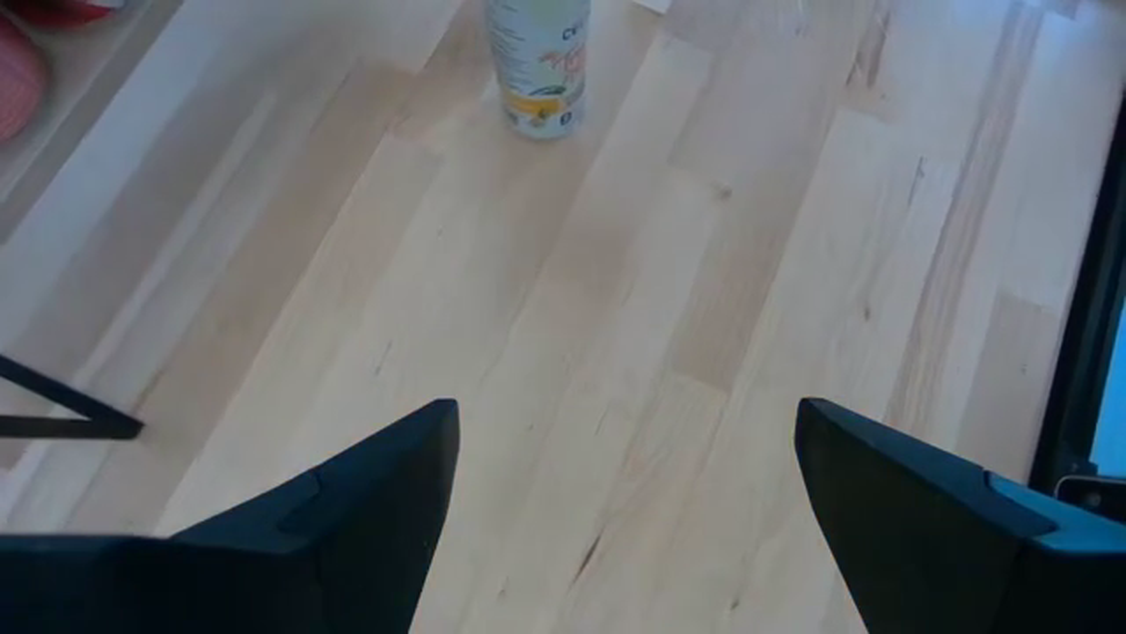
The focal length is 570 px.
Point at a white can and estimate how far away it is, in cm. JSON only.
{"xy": [537, 27], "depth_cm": 29.2}
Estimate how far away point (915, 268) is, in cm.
37.7
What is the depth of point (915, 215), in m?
0.39
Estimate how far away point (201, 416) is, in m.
0.34
